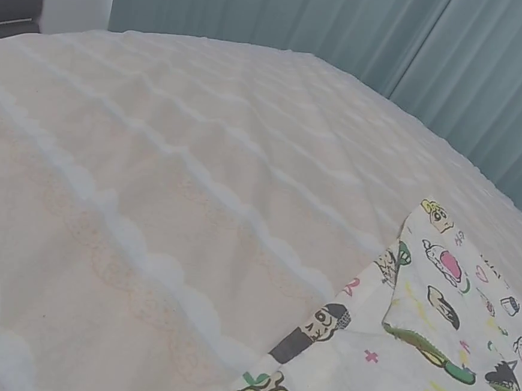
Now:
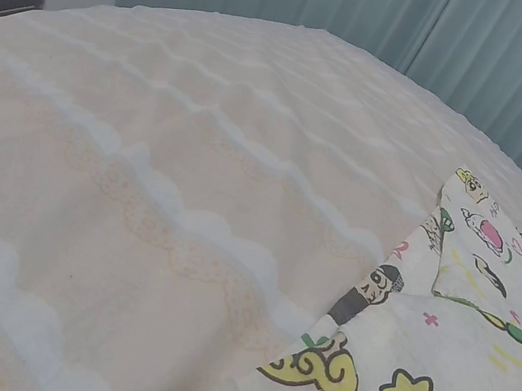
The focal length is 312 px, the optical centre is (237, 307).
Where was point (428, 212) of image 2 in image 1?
[386, 246]
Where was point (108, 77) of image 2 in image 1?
[89, 115]
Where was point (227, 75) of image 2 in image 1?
[204, 111]
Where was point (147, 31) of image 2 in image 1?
[133, 61]
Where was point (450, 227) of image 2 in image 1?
[407, 260]
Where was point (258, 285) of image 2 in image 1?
[205, 324]
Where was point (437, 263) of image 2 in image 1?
[389, 296]
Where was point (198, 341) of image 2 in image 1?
[148, 374]
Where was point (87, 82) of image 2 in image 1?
[69, 121]
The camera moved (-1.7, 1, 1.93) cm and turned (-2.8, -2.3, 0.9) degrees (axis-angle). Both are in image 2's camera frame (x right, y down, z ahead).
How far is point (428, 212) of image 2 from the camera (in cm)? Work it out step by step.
In image 1: (386, 246)
Lens distortion: too large to triangulate
Depth: about 21.3 cm
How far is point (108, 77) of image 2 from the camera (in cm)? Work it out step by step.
In image 1: (89, 115)
Lens distortion: too large to triangulate
Depth: about 19.6 cm
